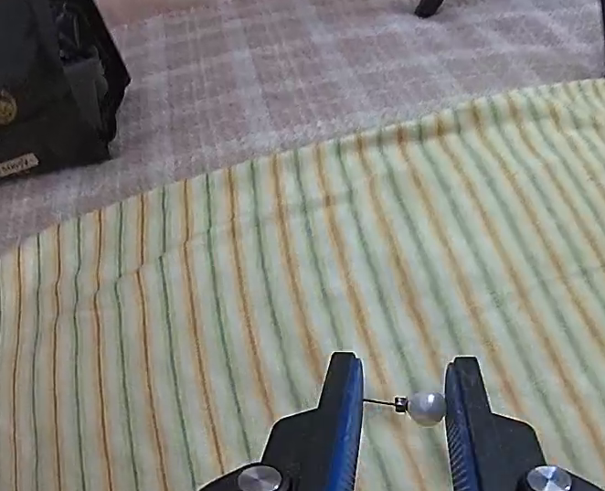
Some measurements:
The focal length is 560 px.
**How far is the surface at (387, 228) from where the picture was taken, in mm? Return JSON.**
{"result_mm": 212}

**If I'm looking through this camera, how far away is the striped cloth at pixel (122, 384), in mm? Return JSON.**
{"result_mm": 180}

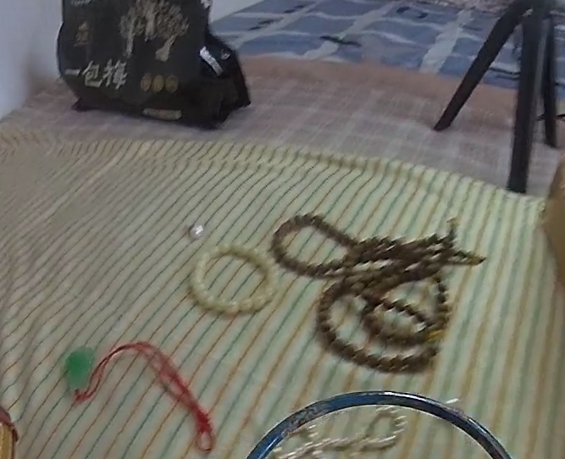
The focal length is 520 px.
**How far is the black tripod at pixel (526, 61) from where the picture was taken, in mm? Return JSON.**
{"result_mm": 368}

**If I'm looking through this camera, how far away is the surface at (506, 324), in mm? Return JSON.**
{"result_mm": 268}

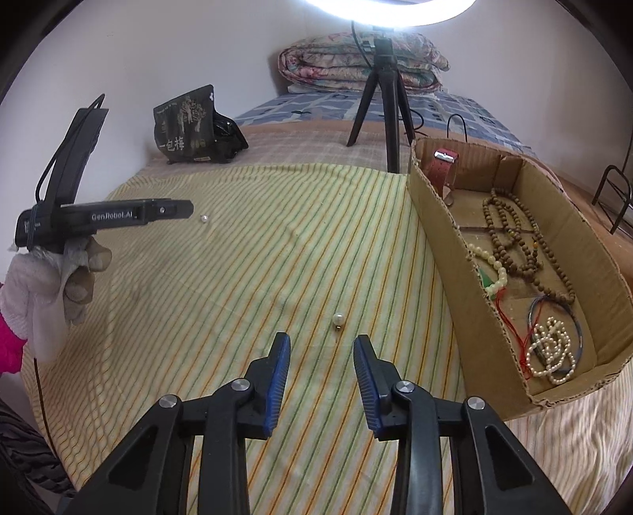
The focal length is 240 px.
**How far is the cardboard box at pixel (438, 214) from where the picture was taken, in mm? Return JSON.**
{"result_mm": 149}

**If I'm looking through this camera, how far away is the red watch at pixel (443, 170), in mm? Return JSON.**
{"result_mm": 186}

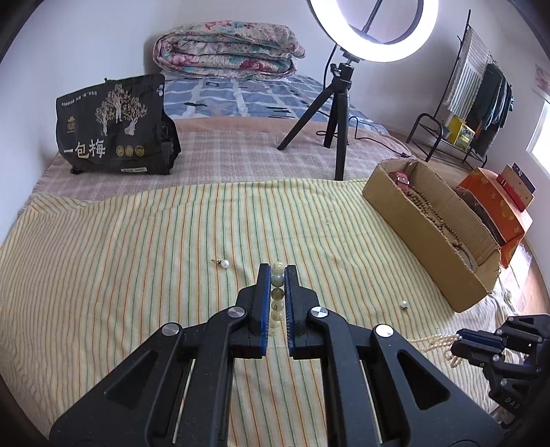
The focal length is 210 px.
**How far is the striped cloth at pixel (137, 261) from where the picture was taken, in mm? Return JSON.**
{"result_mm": 183}

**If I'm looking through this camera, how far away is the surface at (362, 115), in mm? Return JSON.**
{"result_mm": 787}

